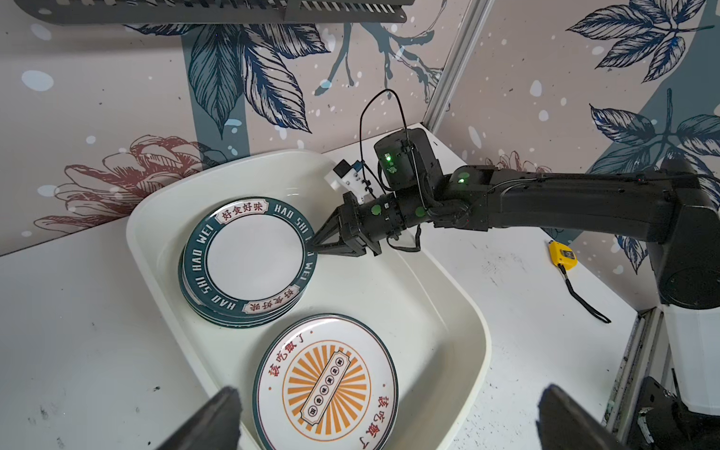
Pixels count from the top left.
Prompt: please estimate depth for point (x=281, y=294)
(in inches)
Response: ~18.9 inches.

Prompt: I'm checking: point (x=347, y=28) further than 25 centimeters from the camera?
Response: Yes.

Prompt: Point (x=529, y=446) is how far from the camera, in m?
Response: ~0.444 meters.

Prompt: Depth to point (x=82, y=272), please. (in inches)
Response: ~18.3 inches.

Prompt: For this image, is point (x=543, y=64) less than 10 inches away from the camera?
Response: No.

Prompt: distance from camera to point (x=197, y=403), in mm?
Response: ~402 millimeters.

